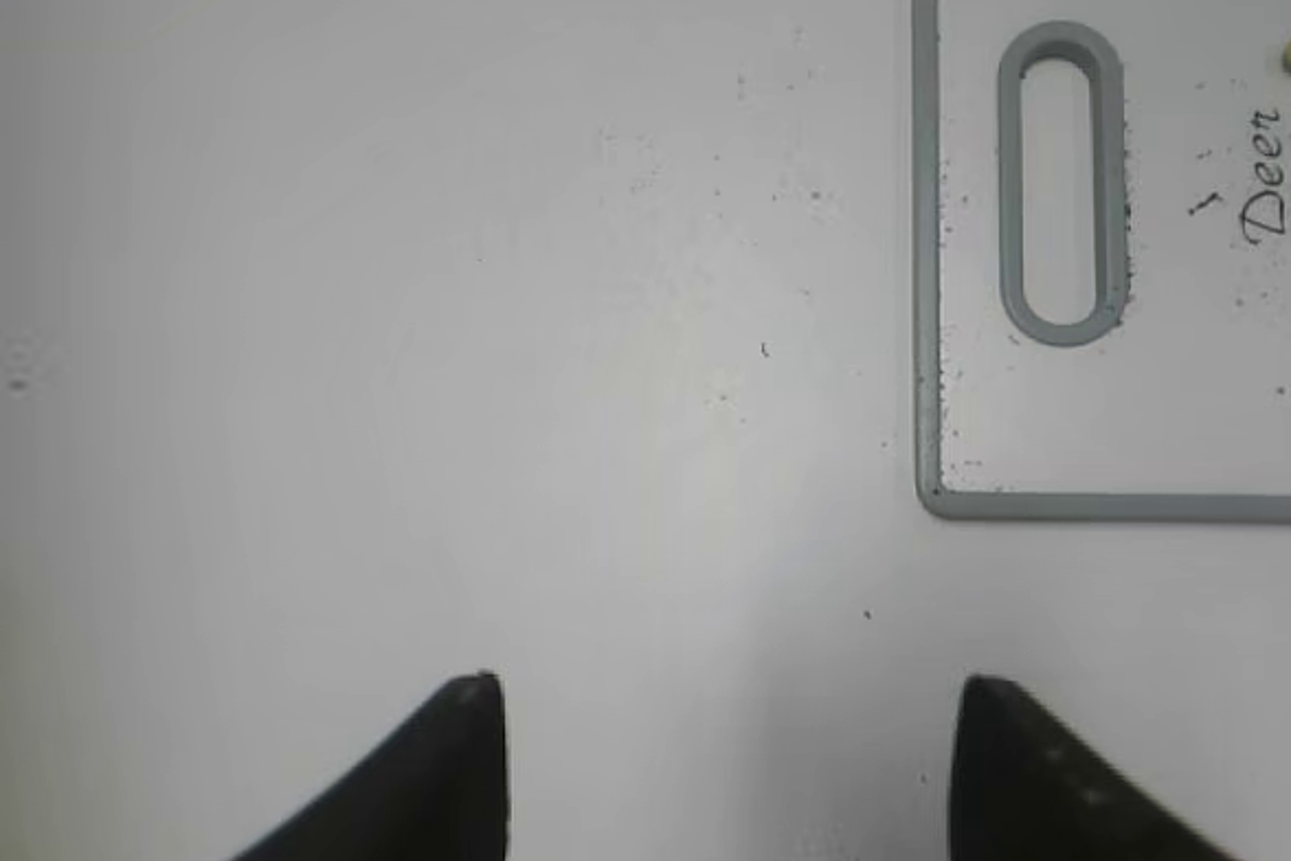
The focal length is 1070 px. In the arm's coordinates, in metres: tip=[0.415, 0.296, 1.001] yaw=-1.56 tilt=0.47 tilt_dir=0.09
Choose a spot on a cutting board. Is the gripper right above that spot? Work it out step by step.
Cutting board: pixel (1241, 394)
Going straight down, the gripper lands at: (748, 651)
Error right in the picture ≈ 0.159 m
Error up in the picture ≈ 0.084 m
Picture right, in the arm's axes = (cos(yaw), sin(yaw)) = (cos(-1.56), sin(-1.56)) = (0.011, -1.000)
Picture up, in the arm's axes = (-sin(yaw), cos(yaw)) = (1.000, 0.011)
Move = error right × picture right + error up × picture up = 0.159 × (0.011, -1.000) + 0.084 × (1.000, 0.011) = (0.086, -0.158) m
Goal = tip + move = (0.415, 0.296) + (0.086, -0.158) = (0.501, 0.138) m
Distance to move = √(0.086² + (-0.158)²) = 0.180 m
Lined up (within 0.02 m)? 0.180 ≥ 0.02, so no
